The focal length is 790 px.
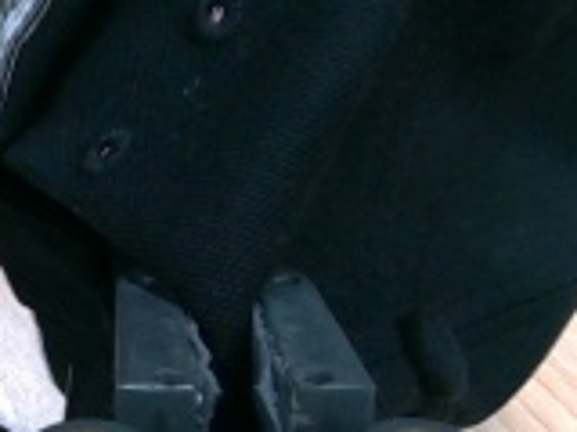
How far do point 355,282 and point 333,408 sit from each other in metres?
0.101

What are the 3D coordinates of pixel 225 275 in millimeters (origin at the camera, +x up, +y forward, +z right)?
(-7, 93, -8)

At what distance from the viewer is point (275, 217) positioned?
0.308 ft

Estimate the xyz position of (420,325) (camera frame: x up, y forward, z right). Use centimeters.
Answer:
(-2.5, 18.4, 2.9)

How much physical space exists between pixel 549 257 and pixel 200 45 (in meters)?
0.128

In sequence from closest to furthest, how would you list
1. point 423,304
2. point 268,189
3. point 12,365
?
point 268,189, point 423,304, point 12,365

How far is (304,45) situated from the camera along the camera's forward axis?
0.092 m

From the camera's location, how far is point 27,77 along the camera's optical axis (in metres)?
0.098

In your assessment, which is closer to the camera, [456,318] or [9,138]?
[9,138]

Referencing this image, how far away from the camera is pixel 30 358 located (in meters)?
0.214

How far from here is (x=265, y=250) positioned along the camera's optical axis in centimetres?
9.4

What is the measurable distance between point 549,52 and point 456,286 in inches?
2.14

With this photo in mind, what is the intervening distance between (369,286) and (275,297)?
0.274 feet

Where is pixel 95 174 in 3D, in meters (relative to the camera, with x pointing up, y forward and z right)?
(0.005, 0.097, -0.024)

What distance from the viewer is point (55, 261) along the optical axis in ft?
0.387

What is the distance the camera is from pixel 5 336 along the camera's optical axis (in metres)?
0.216

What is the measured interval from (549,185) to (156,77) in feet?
0.412

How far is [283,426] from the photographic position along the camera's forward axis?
79 millimetres

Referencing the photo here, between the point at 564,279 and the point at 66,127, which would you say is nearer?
the point at 66,127

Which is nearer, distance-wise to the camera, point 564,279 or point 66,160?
point 66,160

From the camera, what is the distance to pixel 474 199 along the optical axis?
189 mm

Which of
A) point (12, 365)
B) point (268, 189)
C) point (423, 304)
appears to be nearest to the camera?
point (268, 189)

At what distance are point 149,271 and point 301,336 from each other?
21 mm
